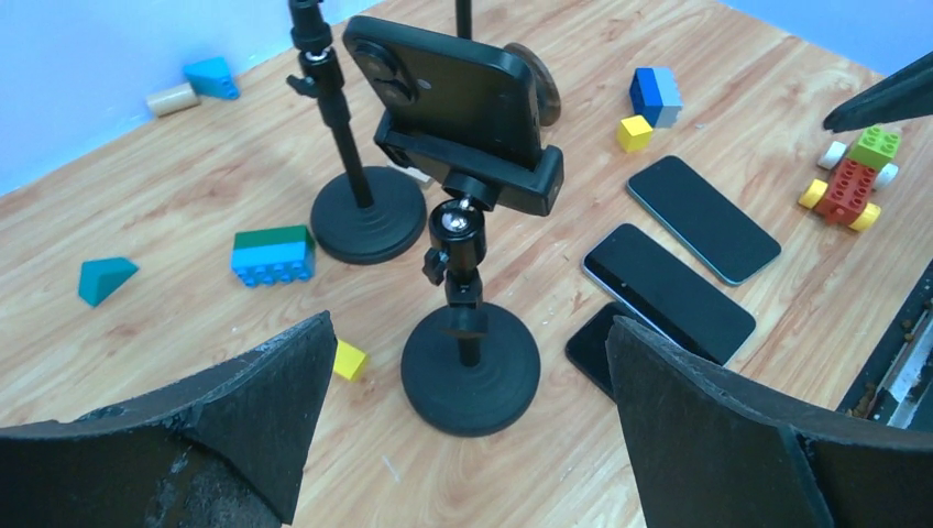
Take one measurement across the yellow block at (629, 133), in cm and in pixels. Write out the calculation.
Real size ≈ 3.5 cm
Edges: (618, 137), (651, 128)
Size in pixels = √((651 − 618)² + (137 − 128)²) = 34 px
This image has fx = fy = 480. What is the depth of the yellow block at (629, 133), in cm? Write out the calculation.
Depth = focal length × real size ÷ size in pixels = 480 × 3.5 ÷ 34 = 49.4 cm
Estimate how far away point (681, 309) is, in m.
0.406
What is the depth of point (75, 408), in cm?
37.8
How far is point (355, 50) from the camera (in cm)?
16.4
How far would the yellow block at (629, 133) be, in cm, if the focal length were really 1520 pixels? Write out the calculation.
Depth = focal length × real size ÷ size in pixels = 1520 × 3.5 ÷ 34 = 156.5 cm
